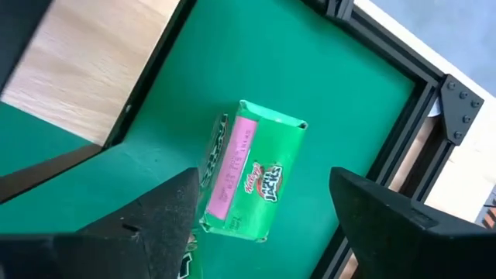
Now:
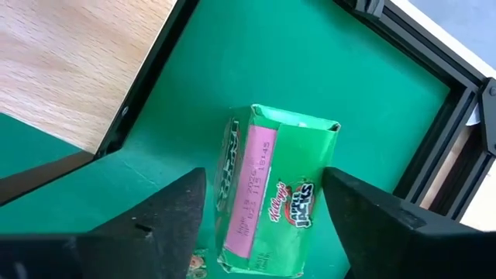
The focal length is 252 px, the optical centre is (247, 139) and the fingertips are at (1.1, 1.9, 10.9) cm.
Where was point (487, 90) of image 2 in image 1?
[445, 85]
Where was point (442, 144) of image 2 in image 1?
[408, 133]
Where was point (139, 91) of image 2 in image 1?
[140, 91]
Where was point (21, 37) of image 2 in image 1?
[40, 48]
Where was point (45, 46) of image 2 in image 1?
[60, 54]
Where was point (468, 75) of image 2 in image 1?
[429, 72]
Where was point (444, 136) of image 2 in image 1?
[409, 126]
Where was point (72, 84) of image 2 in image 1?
[83, 86]
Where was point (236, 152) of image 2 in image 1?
[223, 138]
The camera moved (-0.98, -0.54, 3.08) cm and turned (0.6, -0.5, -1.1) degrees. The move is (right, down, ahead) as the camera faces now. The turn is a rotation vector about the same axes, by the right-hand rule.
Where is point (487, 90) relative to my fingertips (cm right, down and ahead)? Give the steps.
Same point in image 1: (445, 85)
Lens distortion: small
Without the rotation = (445, 85) rotated by (-0.6, 0.5, 1.1) degrees = (449, 91)
Parallax in x = 449 − 487 = -38 px
Pixels from centre = 449 − 247 = 202 px
Depth = (focal length × move right − pixels from centre × move ahead) / parallax = (252 × (-0.98) − 202 × 3.08) / (-38) = (-246.96 − 622.16) / (-38) = -869.12 / (-38) = 22.9 cm
Right of the camera ≈ 22.1 cm
Down from the camera ≈ -4.5 cm
Offset = (right, down, depth) − fingertips = (22.1, -4.5, 22.9) − (1.1, 1.9, 10.9) = (21.0, -6.4, 12.0) cm
Between the fingers? no
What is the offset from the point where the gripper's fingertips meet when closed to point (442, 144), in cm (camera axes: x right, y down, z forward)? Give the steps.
Same point in image 1: (408, 133)
Lens distortion: small
Without the rotation = (408, 133) rotated by (-0.6, 0.5, 1.1) degrees = (411, 139)
Parallax in x = 411 − 442 = -31 px
Pixels from centre = 411 − 247 = 164 px
Depth = (focal length × move right − pixels from centre × move ahead) / parallax = (252 × (-0.98) − 164 × 3.08) / (-31) = (-246.96 − 505.12) / (-31) = -752.08 / (-31) = 24.3 cm
Right of the camera ≈ 19.2 cm
Down from the camera ≈ 0.5 cm
Offset = (right, down, depth) − fingertips = (19.2, 0.5, 24.3) − (1.1, 1.9, 10.9) = (18.1, -1.4, 13.4) cm
Between the fingers? no
